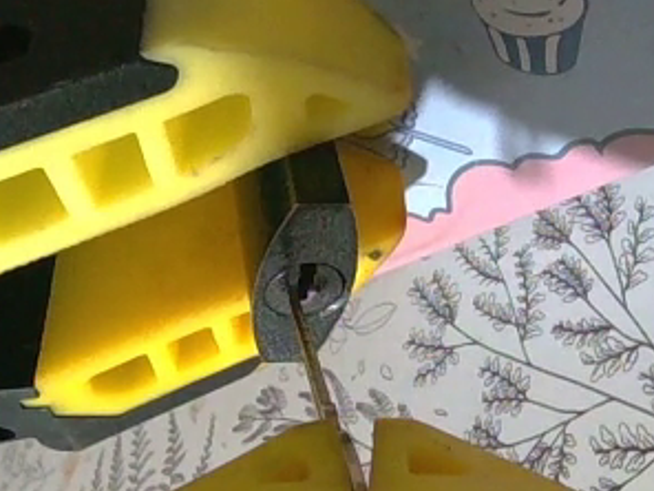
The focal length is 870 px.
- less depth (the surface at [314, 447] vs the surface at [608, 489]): the surface at [314, 447]
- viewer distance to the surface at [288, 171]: 10.9 centimetres
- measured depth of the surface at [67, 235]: 10.4 centimetres
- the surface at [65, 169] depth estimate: 9.6 centimetres
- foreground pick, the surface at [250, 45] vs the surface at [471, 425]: the surface at [250, 45]
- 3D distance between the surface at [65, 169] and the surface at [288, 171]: 2.8 centimetres
